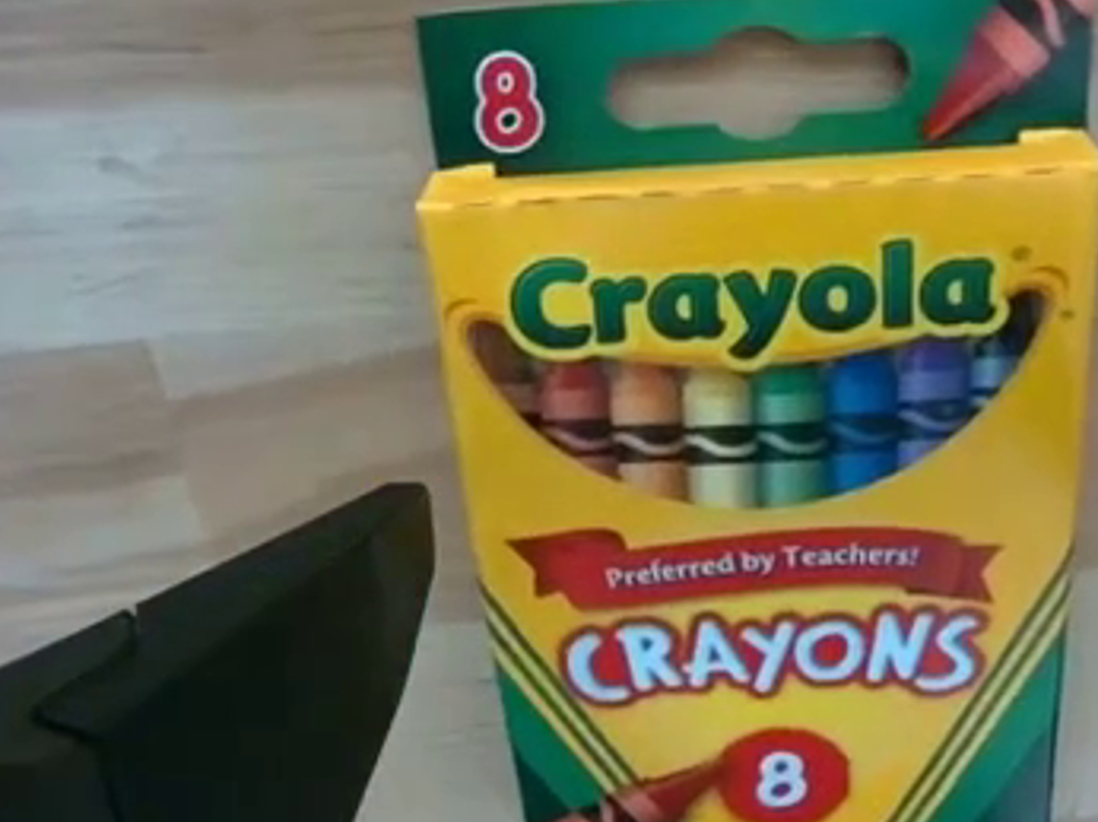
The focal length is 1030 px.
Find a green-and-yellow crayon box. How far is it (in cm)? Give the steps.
Location: (769, 322)
Edges: (462, 453), (1083, 407)
Span in the image = sqrt((1083 - 462)^2 + (453 - 407)^2) = 623 px
True span: about 6.8 cm
Distance = focal length * true span / span in the image = 1030 * 6.8 / 623 = 11.2 cm
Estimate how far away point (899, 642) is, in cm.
12.2
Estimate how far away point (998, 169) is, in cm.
10.3
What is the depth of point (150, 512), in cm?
13.3
